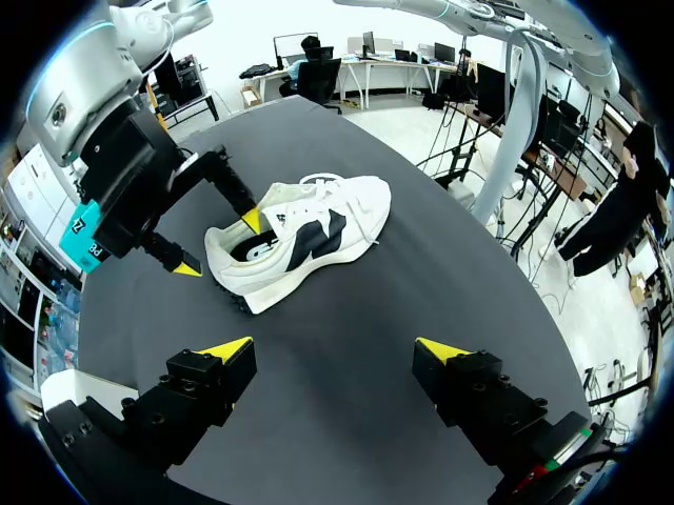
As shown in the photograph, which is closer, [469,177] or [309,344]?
[309,344]

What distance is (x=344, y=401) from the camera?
0.216 metres

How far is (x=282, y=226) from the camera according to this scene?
9.56 inches

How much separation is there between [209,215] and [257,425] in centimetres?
39.6

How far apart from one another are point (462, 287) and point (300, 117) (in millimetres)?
735

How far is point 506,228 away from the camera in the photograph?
4.187 feet

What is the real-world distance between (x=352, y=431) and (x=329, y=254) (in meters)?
0.227

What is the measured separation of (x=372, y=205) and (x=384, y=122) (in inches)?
102.47

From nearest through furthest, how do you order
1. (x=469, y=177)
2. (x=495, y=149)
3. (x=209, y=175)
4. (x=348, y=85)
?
(x=209, y=175) → (x=469, y=177) → (x=495, y=149) → (x=348, y=85)

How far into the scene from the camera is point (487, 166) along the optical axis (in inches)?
68.15

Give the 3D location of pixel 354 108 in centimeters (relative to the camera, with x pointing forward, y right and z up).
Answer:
(261.2, 26.8, 209.7)

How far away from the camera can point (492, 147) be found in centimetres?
199.2

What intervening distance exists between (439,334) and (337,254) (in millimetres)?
174

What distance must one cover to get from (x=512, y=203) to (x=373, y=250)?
190.5 centimetres

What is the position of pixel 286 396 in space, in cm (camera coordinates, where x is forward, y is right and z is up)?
(22.2, -5.7, -16.3)

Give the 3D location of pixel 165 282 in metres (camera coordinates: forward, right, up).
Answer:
(0.321, -0.311, -0.045)

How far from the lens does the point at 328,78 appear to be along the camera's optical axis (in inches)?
70.15

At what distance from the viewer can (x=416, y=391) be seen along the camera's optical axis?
0.214m

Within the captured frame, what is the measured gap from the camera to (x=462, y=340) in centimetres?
24.1

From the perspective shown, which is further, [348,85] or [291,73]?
[348,85]

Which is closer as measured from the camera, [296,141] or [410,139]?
[296,141]

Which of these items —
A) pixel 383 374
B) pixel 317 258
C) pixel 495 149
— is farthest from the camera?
pixel 495 149

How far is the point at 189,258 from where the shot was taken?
0.713 feet
